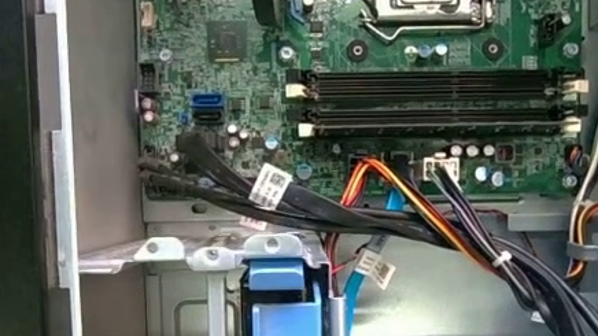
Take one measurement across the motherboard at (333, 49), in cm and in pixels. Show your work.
Actual size ≈ 24.3 cm
Edge pixels: (139, 49), (580, 49)
Size in the image = 580 − 139 = 441 px
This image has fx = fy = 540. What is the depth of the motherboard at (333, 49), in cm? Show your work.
Distance = focal length × actual size ÷ size in the image = 540 × 24.3 ÷ 441 = 29.8 cm
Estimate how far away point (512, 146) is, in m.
0.297
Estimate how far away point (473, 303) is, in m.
0.327
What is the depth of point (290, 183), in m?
0.233
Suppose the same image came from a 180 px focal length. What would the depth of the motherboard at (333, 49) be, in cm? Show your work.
Distance = focal length × actual size ÷ size in the image = 180 × 24.3 ÷ 441 = 9.9 cm
